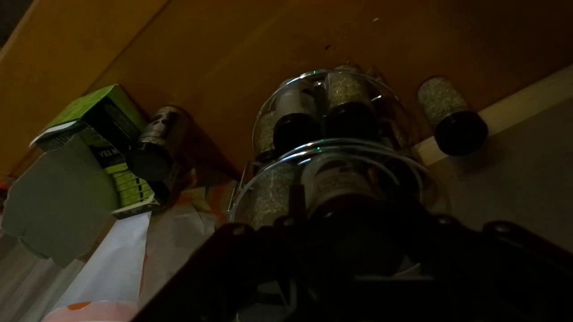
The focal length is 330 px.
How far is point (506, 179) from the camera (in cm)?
32.1
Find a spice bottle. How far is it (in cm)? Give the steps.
Position in the image: (458, 125)
Edges: (433, 129), (466, 102)
Apparent size = √((466 - 433)² + (129 - 102)²) = 43 px
Physical size ≈ 3.9 cm
Distance from the camera = focal length · physical size / apparent size = 330 · 3.9 / 43 = 29.9 cm
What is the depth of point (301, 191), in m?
0.156
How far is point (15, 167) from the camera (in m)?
0.481
